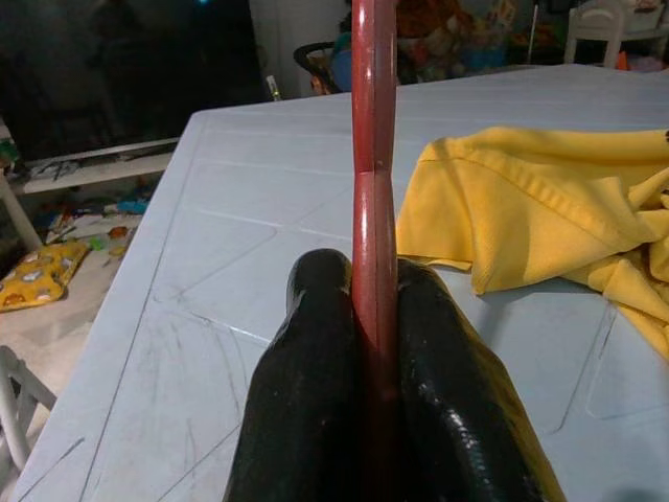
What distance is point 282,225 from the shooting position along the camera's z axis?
349 millimetres

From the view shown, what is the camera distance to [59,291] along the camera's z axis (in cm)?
156.6

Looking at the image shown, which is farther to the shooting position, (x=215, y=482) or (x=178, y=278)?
(x=178, y=278)

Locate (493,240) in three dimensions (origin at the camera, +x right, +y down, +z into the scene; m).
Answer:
(0.084, -0.006, 0.230)

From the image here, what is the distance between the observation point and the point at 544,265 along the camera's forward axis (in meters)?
0.228

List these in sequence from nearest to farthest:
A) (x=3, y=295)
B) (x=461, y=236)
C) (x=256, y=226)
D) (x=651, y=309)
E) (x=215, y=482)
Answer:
(x=215, y=482) → (x=651, y=309) → (x=461, y=236) → (x=256, y=226) → (x=3, y=295)

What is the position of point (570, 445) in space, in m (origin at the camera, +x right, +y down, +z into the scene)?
(0.089, 0.075, 0.163)

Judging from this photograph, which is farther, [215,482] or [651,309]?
[651,309]

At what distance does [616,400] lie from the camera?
0.178 meters

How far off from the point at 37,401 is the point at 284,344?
0.841 m

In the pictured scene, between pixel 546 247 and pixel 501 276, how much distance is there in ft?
0.093

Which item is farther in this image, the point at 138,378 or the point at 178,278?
the point at 178,278

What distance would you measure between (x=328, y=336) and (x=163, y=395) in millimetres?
175

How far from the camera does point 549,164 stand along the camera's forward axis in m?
0.247

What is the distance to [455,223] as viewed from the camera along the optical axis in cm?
25.4

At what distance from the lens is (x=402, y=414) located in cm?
6.6

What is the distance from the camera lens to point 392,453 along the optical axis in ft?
0.214

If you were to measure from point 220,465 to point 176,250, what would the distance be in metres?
0.199

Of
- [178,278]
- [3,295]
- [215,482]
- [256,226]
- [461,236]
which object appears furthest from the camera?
[3,295]

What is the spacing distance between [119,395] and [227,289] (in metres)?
0.090

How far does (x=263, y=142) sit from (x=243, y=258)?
298 mm

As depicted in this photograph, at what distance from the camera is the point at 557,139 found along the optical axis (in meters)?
0.265

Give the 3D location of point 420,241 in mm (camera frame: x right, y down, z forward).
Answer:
(51, -6, 264)
